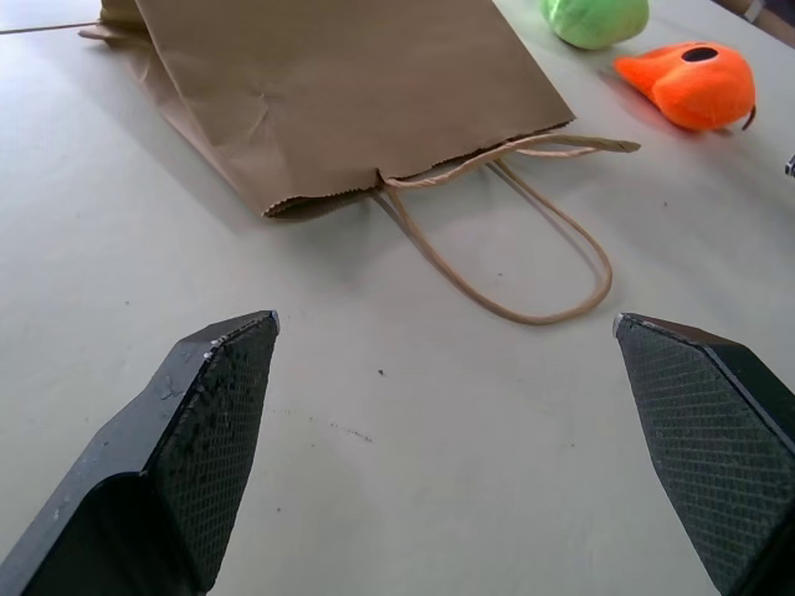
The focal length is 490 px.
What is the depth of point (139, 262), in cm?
16.8
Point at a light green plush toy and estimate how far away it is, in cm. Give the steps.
Position in the image: (586, 24)
Edges: (550, 24), (645, 24)
Span in pixels = 645 - 550 = 95 px
Physical span: about 7.1 cm
Distance from the camera = focal length * physical span / span in pixels = 490 * 7.1 / 95 = 36.6 cm
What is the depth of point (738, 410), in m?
0.066
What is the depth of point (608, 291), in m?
0.217
